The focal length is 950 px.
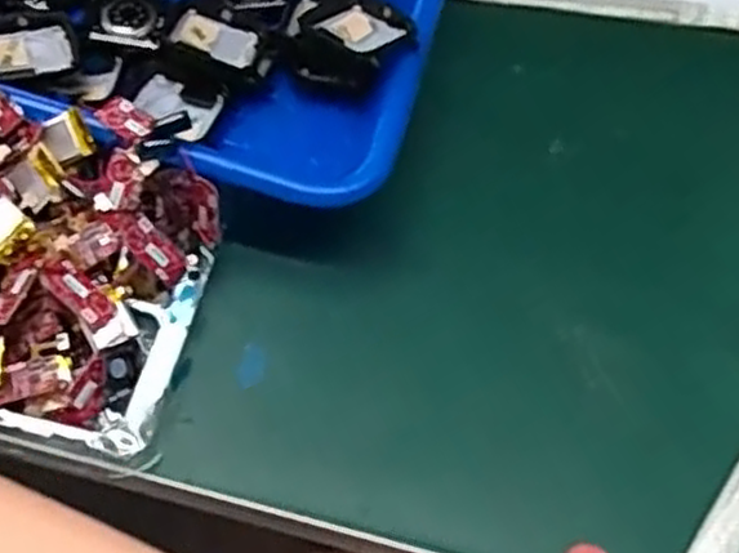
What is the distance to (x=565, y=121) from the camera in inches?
17.18

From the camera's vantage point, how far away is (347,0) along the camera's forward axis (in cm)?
41.3

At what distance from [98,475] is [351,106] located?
7.08 inches

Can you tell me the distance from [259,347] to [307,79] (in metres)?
0.121

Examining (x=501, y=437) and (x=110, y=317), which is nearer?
(x=110, y=317)

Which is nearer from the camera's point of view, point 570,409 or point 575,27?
point 570,409

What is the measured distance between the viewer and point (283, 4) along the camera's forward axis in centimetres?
41.7

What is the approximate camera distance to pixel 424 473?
36.3 centimetres

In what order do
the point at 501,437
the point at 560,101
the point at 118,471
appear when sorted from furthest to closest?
1. the point at 560,101
2. the point at 501,437
3. the point at 118,471

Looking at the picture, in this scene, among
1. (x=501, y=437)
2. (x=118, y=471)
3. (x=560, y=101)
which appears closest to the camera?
(x=118, y=471)

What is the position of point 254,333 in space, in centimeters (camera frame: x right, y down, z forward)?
(-4.4, 2.1, 36.1)

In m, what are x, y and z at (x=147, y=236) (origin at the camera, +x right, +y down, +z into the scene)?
(-0.083, -0.015, 0.348)

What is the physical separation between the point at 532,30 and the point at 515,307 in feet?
0.488

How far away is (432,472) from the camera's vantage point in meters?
0.365

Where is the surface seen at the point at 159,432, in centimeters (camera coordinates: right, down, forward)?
(-7.5, 5.6, 33.5)

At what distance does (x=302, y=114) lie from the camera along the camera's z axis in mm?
401

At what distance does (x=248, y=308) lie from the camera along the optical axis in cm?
36.3

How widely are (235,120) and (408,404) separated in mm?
136

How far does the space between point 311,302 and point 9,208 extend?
12.2cm

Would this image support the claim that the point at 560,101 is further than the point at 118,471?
Yes

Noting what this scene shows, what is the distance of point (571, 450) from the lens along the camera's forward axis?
0.380 m

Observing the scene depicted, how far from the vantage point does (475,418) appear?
0.376 m

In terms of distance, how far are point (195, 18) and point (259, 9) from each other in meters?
0.031
